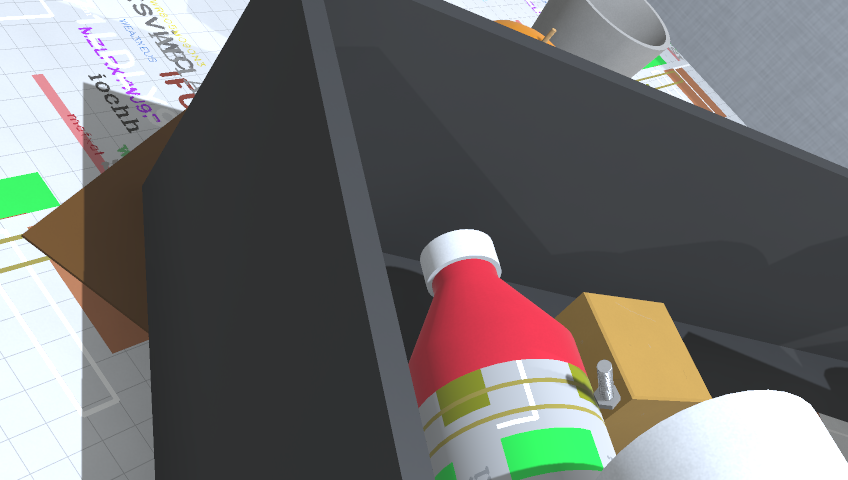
| the bolt @ (606,387) distance from viewpoint (millimetres) | 324 |
| the bottle @ (499,376) camera depth (millimetres) | 321 |
| pixel (697,90) distance from lens (millimetres) | 762 |
